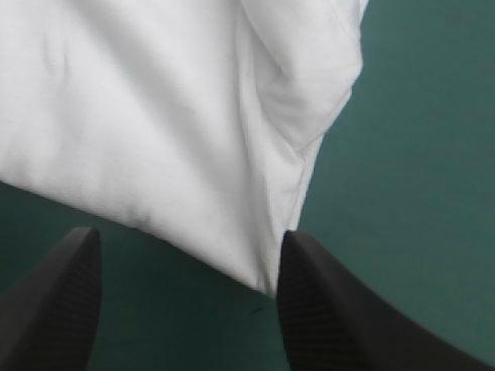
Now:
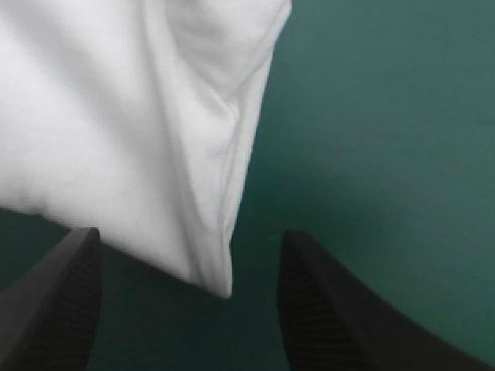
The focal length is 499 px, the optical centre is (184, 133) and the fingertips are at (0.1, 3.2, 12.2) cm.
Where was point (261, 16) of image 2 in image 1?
[332, 96]
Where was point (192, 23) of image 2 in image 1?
[280, 96]
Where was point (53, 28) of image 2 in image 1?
[167, 89]
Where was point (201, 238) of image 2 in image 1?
[272, 253]
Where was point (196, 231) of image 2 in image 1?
[269, 247]
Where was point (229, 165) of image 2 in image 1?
[296, 200]
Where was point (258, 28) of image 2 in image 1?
[329, 104]
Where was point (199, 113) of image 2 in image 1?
[278, 160]
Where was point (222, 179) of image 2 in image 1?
[289, 210]
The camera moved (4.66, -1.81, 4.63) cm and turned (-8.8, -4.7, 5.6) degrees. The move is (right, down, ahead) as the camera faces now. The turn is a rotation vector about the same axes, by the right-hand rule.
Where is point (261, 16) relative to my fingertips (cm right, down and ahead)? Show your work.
In image 1: (332, 96)
Lens distortion: small
With the camera's turn undone = (332, 96) rotated by (8.8, 4.7, -5.6) degrees = (374, -2)
Parallax in x = 374 − 261 = 113 px
Pixels from centre = 374 − 184 = 190 px
Depth = (focal length × move right − pixels from centre × move ahead) / parallax = (499 × 4.66 − 190 × 4.63) / 113 = (2325.34 − 879.7) / 113 = 1445.64 / 113 = 12.8 cm
Right of the camera = (x − centre x) × depth / focal length = (261 − 184) × 12.8 / 499 = 2.0 cm
Down from the camera = (y − centre y) × depth / focal length = (16 − 133) × 12.8 / 499 = -3.0 cm
From the fingertips = (right, down, depth) − fingertips = (2.0, -3.0, 12.8) − (0.1, 3.2, 12.2) = (1.9, -6.2, 0.6) cm
If I closed now, would that point be between the fingertips? no
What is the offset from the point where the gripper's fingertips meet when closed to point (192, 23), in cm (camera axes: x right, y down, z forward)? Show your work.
In image 1: (280, 96)
Lens distortion: small
With the camera's turn undone = (280, 96) rotated by (8.8, 4.7, -5.6) degrees = (318, 4)
Parallax in x = 318 − 192 = 126 px
Pixels from centre = 318 − 184 = 134 px
Depth = (focal length × move right − pixels from centre × move ahead) / parallax = (499 × 4.66 − 134 × 4.63) / 126 = (2325.34 − 620.42) / 126 = 1704.92 / 126 = 13.5 cm
Right of the camera = (x − centre x) × depth / focal length = (192 − 184) × 13.5 / 499 = 0.2 cm
Down from the camera = (y − centre y) × depth / focal length = (23 − 133) × 13.5 / 499 = -3.0 cm
From the fingertips = (right, down, depth) − fingertips = (0.2, -3.0, 13.5) − (0.1, 3.2, 12.2) = (0.1, -6.2, 1.3) cm
If I closed now, would that point be between the fingertips? no
